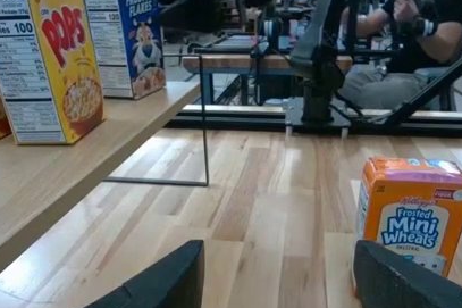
[request] Relative to the hand, does the orange box seen at (416, 191) fall on the left or right?
[reply] Right
[request] how far the yellow cereal box seen at (33, 16) from gripper fingers
[mm]
[reply] ~227 millimeters
[request] Is the orange box seen at (416, 191) beyond where the jaws end up after a 70 millimeters advance along their pointing direction? True or false?
[reply] True
